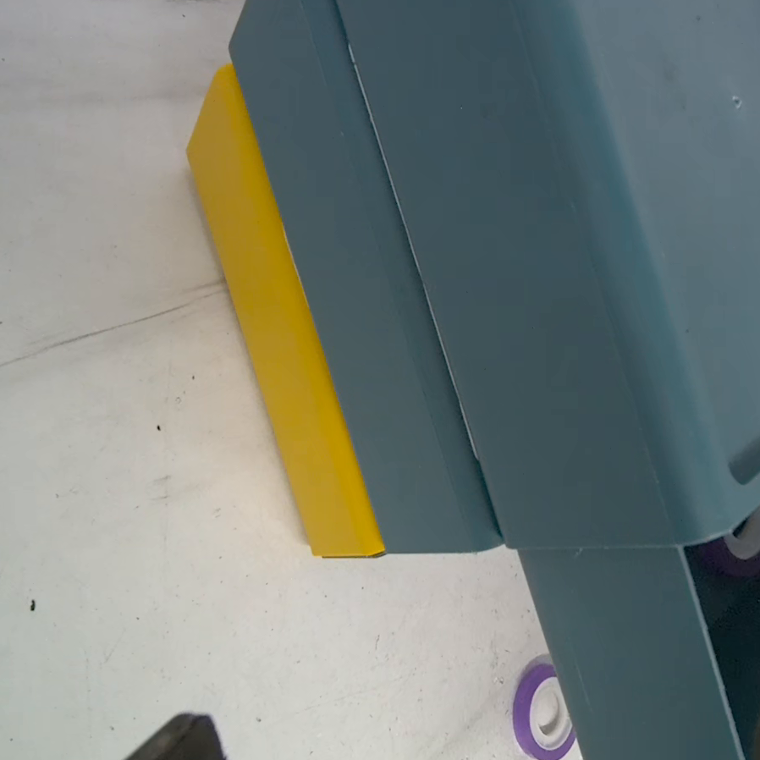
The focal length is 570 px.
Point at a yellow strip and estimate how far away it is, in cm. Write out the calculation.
Location: (225, 158)
Opposite edges: (205, 98), (350, 555)
Apparent span = √((350 − 205)² + (555 − 98)²) = 479 px
Real span ≈ 19.6 cm
Distance = focal length × real span / apparent span = 570 × 19.6 / 479 = 23.3 cm
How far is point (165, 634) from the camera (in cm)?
24.9
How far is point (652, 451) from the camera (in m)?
0.128
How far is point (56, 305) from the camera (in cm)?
24.5
